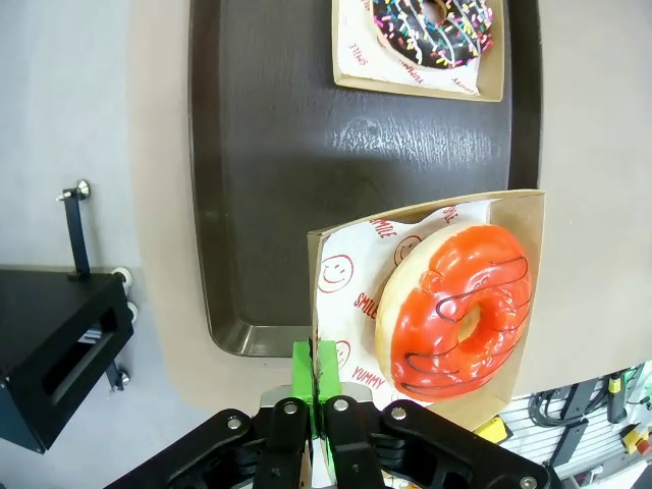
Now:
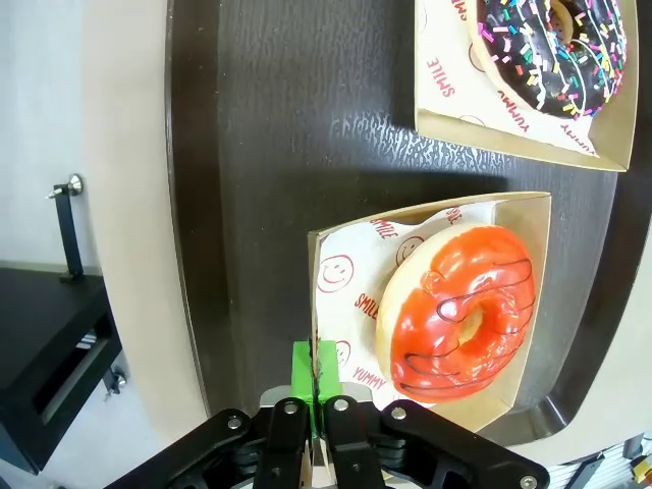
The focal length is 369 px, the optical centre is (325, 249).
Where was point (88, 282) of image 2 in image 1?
[94, 280]
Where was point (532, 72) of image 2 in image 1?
[409, 41]
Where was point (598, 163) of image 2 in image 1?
[479, 98]
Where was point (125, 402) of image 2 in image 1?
[129, 399]
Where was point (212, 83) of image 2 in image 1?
[215, 66]
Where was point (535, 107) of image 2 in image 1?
[417, 63]
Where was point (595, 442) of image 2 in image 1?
[554, 372]
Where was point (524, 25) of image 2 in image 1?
[400, 13]
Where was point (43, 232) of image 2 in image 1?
[51, 235]
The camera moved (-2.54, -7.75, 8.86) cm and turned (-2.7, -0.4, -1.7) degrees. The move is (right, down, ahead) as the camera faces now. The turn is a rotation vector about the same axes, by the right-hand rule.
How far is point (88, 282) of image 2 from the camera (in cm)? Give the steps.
Same point in image 1: (94, 280)
Lens distortion: too large to triangulate
Depth ≈ 105.0 cm
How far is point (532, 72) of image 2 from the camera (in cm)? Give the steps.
Same point in image 1: (409, 41)
Lens distortion: too large to triangulate
Depth ≈ 13.0 cm
